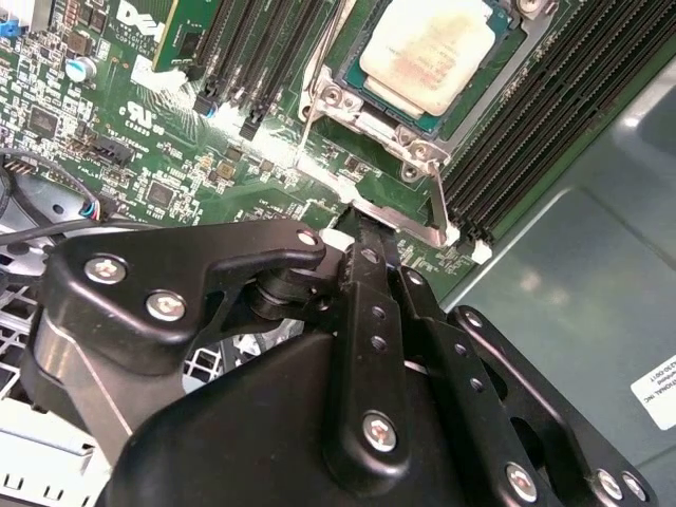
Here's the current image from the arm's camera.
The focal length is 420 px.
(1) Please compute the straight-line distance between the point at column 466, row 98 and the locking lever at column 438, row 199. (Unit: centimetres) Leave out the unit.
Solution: 4.5
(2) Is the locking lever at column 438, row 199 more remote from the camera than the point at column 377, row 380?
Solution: yes
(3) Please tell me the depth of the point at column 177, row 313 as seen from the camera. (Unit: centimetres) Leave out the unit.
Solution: 6.9
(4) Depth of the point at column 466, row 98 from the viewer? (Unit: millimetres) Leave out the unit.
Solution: 181
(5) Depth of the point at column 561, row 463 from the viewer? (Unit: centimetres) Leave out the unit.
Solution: 8.6
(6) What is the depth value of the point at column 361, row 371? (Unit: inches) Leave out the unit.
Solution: 2.9
